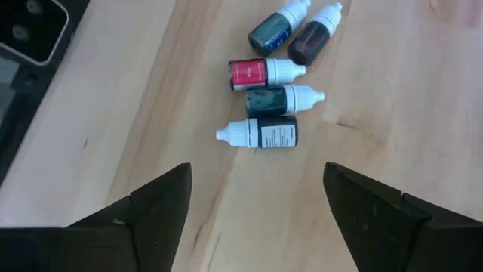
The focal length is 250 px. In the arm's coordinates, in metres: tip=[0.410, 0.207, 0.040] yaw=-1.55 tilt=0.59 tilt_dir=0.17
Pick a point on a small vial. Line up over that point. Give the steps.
Small vial: at (270, 132)
Spot straight below the gripper: (264, 180)
Gap right in the picture ≈ 0.004 m
Gap up in the picture ≈ 0.027 m
Picture right, in the arm's axes = (cos(yaw), sin(yaw)) = (cos(-1.55), sin(-1.55)) = (0.021, -1.000)
Picture up, in the arm's axes = (-sin(yaw), cos(yaw)) = (1.000, 0.021)
Move = gap right · picture right + gap up · picture up = 0.004 · (0.021, -1.000) + 0.027 · (1.000, 0.021) = (0.027, -0.003) m
New position = tip + move = (0.410, 0.207) + (0.027, -0.003) = (0.437, 0.204) m
Length of the move = √(0.027² + (-0.003)²) = 0.027 m
Lined up before the move (within 0.02 m)? 0.027 ≥ 0.02, so no
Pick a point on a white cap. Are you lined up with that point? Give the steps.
White cap: at (304, 97)
Spot straight below the gripper: (264, 180)
Gap right in the picture ≈ 0.025 m
Gap up in the picture ≈ 0.049 m
Picture right, in the arm's axes = (cos(yaw), sin(yaw)) = (cos(-1.55), sin(-1.55)) = (0.021, -1.000)
Picture up, in the arm's axes = (-sin(yaw), cos(yaw)) = (1.000, 0.021)
Move = gap right · picture right + gap up · picture up = 0.025 · (0.021, -1.000) + 0.049 · (1.000, 0.021) = (0.050, -0.024) m
New position = tip + move = (0.410, 0.207) + (0.050, -0.024) = (0.460, 0.183) m
Length of the move = √(0.050² + (-0.024)²) = 0.055 m
Lined up (within 0.02 m)? 0.055 ≥ 0.02, so no
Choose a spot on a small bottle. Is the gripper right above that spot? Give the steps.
Small bottle: at (311, 41)
Spot straight below the gripper: (264, 180)
Gap right in the picture ≈ 0.031 m
Gap up in the picture ≈ 0.085 m
Picture right, in the arm's axes = (cos(yaw), sin(yaw)) = (cos(-1.55), sin(-1.55)) = (0.021, -1.000)
Picture up, in the arm's axes = (-sin(yaw), cos(yaw)) = (1.000, 0.021)
Move = gap right · picture right + gap up · picture up = 0.031 · (0.021, -1.000) + 0.085 · (1.000, 0.021) = (0.086, -0.029) m
New position = tip + move = (0.410, 0.207) + (0.086, -0.029) = (0.496, 0.178) m
Length of the move = √(0.086² + (-0.029)²) = 0.091 m
Lined up (within 0.02 m)? 0.091 ≥ 0.02, so no
